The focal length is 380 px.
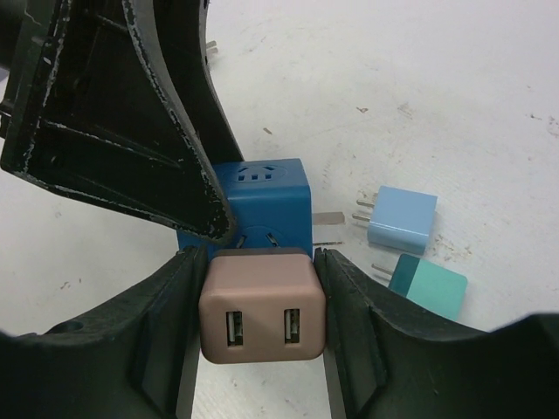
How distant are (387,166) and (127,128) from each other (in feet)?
0.788

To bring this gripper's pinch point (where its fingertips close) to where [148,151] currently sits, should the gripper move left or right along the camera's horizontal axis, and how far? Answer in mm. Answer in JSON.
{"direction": "left", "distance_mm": 42}

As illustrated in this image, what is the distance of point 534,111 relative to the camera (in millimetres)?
321

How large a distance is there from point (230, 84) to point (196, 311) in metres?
0.343

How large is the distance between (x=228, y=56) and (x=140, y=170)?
1.114 feet

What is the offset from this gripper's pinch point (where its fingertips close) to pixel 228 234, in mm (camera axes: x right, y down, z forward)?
(-14, -8, 5)

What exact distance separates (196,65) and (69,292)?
0.252 metres

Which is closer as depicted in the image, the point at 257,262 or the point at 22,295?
the point at 257,262

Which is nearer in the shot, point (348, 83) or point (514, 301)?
point (514, 301)

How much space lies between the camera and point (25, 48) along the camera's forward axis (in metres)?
0.125

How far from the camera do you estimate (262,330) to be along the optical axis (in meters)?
0.114

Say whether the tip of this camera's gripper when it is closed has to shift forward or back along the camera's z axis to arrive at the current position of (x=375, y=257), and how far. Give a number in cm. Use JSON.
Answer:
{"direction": "forward", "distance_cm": 14.3}

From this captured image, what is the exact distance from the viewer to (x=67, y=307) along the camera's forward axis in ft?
1.083

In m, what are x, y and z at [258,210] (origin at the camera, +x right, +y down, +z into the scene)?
(-0.009, 0.001, 0.159)

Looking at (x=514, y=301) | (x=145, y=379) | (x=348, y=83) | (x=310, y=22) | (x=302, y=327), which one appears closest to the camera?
(x=145, y=379)

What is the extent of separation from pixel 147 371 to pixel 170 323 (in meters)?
0.019

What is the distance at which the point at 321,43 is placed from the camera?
41.5cm

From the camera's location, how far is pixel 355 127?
13.90 inches

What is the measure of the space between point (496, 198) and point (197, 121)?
9.12 inches

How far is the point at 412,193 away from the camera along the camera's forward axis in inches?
11.12

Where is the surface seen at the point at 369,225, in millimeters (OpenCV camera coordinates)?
(65, 12, 278)

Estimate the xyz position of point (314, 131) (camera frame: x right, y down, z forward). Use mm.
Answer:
(33, -74, 361)

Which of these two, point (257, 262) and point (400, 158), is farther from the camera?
point (400, 158)

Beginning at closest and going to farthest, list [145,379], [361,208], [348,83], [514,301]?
[145,379] < [514,301] < [361,208] < [348,83]

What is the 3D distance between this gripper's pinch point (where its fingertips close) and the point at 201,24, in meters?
0.129

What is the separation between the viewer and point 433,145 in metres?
0.327

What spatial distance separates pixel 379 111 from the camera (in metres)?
0.356
